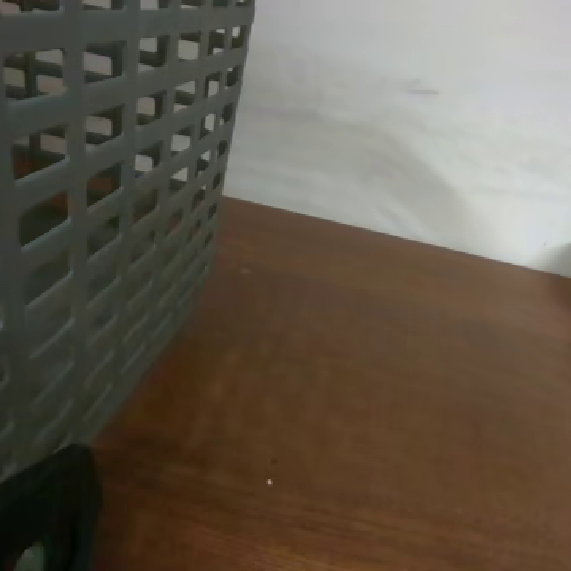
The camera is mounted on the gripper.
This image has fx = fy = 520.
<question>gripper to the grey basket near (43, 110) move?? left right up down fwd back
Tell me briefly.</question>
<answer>Go 9.3cm to the left, 5.3cm up and 8.9cm forward.</answer>
